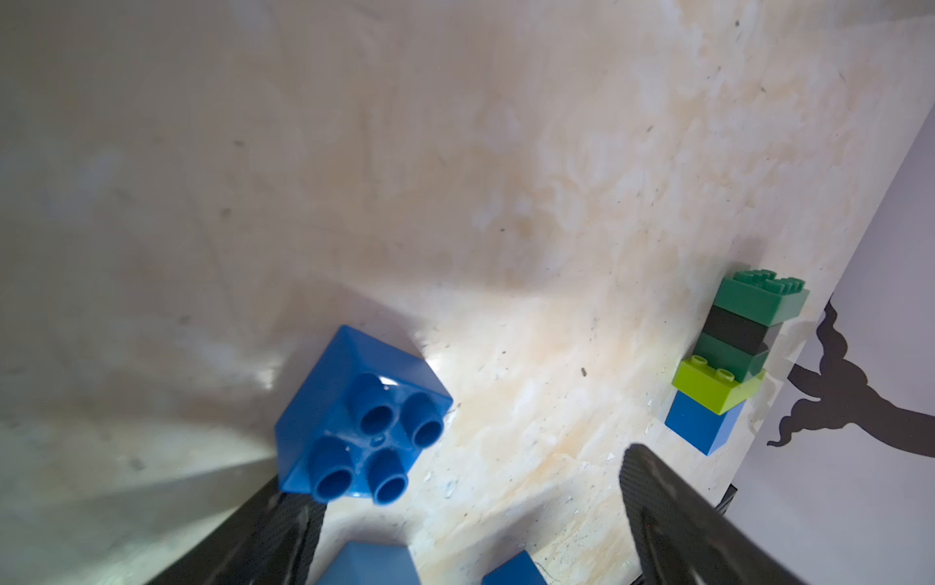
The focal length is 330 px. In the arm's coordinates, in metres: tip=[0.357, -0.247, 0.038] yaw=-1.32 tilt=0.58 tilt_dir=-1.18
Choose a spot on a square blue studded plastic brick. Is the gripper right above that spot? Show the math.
Square blue studded plastic brick: at (364, 420)
Going straight down, the gripper lands at: (433, 411)
Error right in the image ≈ -0.027 m
Error up in the image ≈ 0.028 m (measured parallel to the ground, though from here the point appears below the landing spot)
Image right, in the arm's axes = (cos(yaw), sin(yaw)) = (cos(-1.32), sin(-1.32)) = (0.248, -0.969)
Image up, in the arm's axes = (-sin(yaw), cos(yaw)) = (0.969, 0.248)
Move = error right * image right + error up * image up = -0.027 * (0.248, -0.969) + 0.028 * (0.969, 0.248) = (0.020, 0.033) m
Target = tip + move = (0.357, -0.247) + (0.020, 0.033) = (0.377, -0.214) m
Distance to move = sqrt(0.020^2 + 0.033^2) = 0.039 m
Lined up (within 0.02 m)? 0.039 >= 0.02, so no
